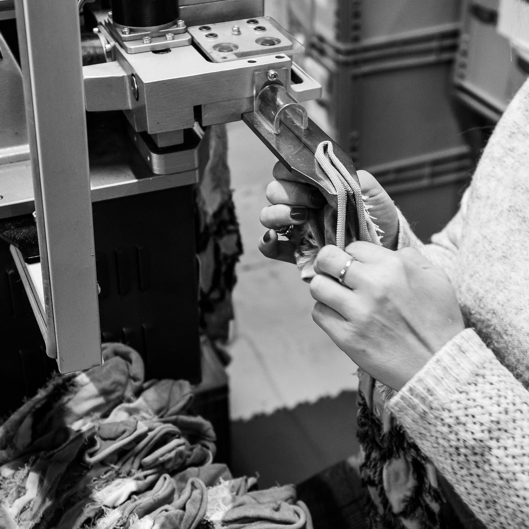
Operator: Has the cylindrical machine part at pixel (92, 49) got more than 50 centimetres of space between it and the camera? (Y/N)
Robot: Y.
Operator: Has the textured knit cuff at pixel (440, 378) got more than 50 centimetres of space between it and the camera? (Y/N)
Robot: Y.
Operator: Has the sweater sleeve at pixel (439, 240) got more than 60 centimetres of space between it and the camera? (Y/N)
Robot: Y.
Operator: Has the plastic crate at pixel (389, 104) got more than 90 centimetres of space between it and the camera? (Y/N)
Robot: Y.
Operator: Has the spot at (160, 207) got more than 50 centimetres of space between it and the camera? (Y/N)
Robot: Y.
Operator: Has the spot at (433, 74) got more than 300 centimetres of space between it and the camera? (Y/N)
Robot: N.
